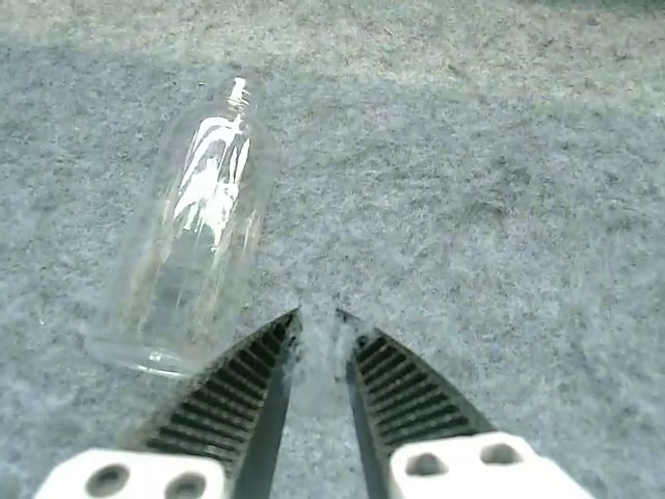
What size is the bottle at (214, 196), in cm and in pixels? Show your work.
Physical span ≈ 12.3 cm
Edge pixels: (144, 370), (254, 99)
Span in the image = √((254 − 144)² + (370 − 99)²) = 292 px
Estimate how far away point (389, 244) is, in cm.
18.6
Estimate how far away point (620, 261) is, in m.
0.19
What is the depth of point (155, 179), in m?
0.19
